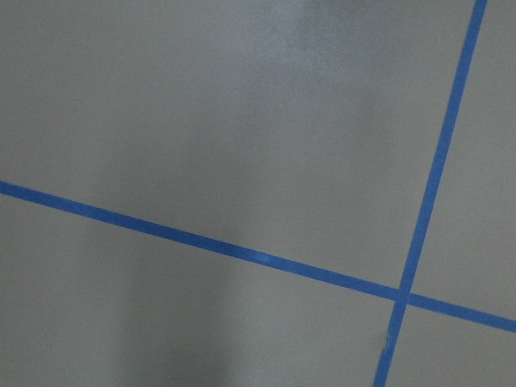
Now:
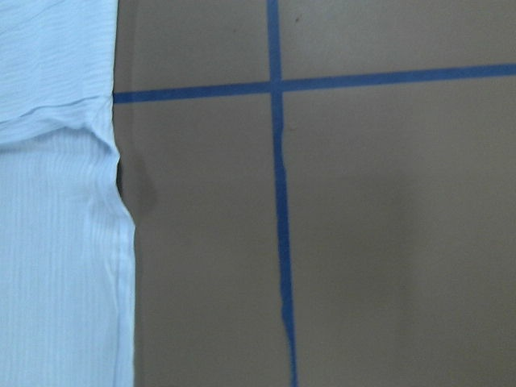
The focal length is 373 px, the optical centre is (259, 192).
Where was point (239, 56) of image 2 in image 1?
out of view
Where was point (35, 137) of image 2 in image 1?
out of view
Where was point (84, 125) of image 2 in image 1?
out of view
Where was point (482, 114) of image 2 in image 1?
[111, 263]
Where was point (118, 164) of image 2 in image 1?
out of view
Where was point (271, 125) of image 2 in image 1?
out of view
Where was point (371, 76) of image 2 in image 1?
[23, 192]
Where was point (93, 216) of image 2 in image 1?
out of view
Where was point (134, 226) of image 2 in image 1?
out of view
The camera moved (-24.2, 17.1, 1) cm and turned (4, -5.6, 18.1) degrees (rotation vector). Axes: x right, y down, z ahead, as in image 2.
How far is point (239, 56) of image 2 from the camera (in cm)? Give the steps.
Match in image 1: out of view, so can't triangulate
Estimated depth ≈ 32.1 cm
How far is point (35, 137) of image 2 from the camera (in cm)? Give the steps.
Match in image 1: out of view, so can't triangulate
Estimated depth ≈ 33.0 cm
